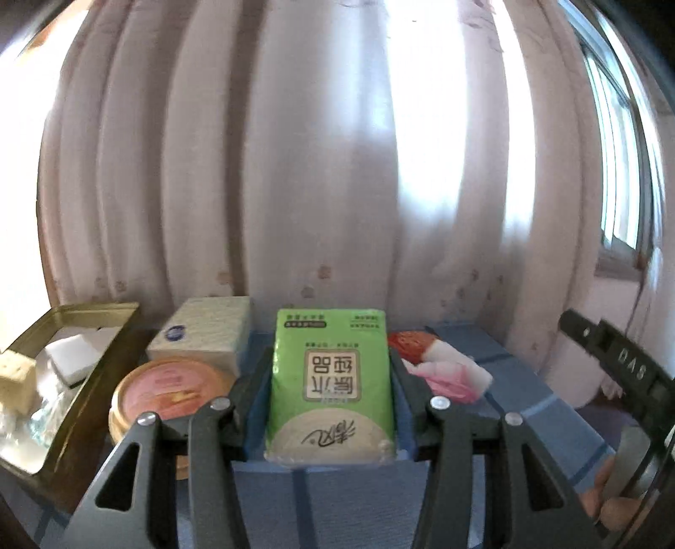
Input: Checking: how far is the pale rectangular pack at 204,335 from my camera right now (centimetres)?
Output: Somewhere near 22.5 cm.
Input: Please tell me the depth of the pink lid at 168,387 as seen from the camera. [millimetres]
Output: Close to 156 mm.
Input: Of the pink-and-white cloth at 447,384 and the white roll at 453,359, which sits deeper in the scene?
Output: Farther: the white roll
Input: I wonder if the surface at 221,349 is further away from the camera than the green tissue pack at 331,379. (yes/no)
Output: Yes.
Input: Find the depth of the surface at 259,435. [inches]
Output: Somewhere near 3.1 in.
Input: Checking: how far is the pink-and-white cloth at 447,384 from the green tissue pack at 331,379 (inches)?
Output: About 5.8 in apart.
